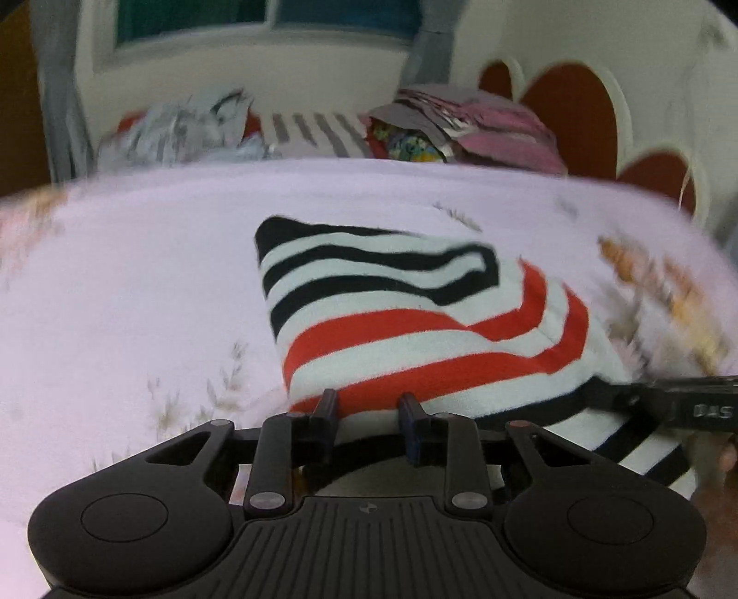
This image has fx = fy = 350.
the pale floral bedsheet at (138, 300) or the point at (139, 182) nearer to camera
The pale floral bedsheet at (138, 300), it seems.
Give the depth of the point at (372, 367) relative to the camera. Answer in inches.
About 6.1 in from the camera.
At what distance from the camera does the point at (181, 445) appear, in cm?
About 7.9 cm.
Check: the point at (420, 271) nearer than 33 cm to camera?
Yep.
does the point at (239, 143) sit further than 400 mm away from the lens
Yep.
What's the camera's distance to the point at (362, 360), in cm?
The depth is 15.8 cm.
